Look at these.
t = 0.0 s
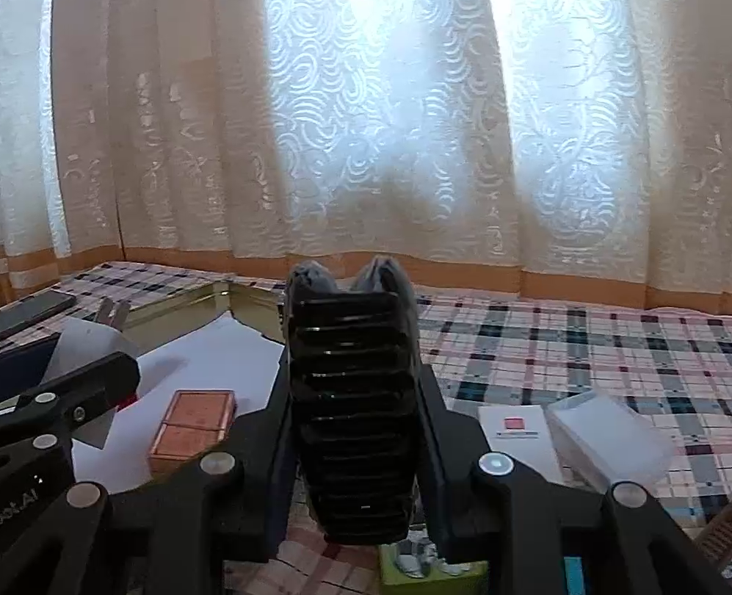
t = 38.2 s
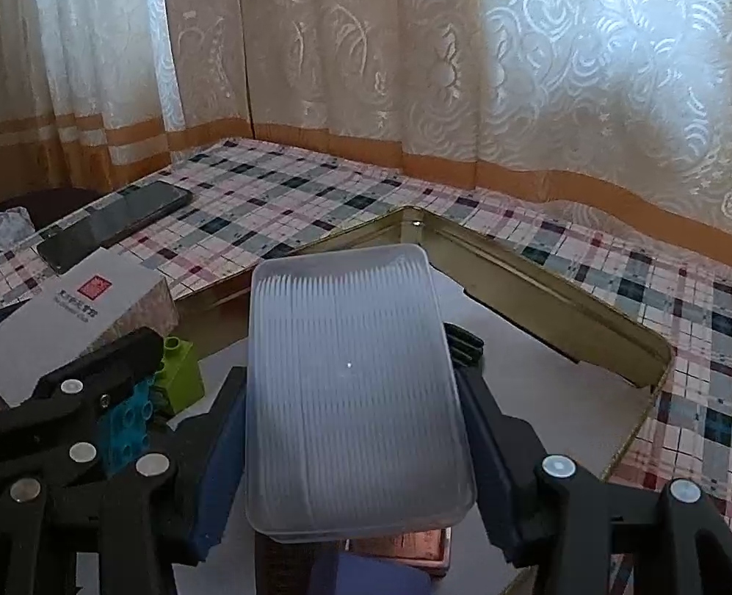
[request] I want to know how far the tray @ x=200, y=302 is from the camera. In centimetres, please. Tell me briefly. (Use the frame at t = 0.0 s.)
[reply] Its depth is about 39.8cm.
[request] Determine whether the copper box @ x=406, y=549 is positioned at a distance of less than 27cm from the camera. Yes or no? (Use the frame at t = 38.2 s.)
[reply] yes
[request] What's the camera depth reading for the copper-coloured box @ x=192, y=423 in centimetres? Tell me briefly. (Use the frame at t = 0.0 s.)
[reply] Approximately 25.2cm.
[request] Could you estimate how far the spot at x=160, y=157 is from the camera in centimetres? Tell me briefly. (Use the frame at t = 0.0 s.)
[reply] About 56.9cm from the camera.
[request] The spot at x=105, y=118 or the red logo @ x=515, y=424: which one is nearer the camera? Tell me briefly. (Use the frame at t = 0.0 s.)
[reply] The red logo @ x=515, y=424 is nearer the lens.
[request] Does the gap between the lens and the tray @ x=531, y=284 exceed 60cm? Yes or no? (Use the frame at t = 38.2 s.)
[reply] no
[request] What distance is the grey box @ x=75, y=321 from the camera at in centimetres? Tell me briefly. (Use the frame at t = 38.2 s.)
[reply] It's 13.1cm away.
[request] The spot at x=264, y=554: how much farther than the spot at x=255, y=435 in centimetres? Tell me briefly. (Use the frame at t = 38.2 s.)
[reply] Depth difference is 4.5cm.
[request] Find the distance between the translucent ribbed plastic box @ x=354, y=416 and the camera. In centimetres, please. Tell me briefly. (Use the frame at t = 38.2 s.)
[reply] Its depth is about 10.4cm.
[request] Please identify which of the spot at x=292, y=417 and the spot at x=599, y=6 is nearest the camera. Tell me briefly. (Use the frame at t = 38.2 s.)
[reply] It looks like the spot at x=292, y=417 is nearer.
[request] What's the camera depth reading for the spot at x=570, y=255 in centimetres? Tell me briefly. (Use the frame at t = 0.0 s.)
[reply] Around 44.7cm.
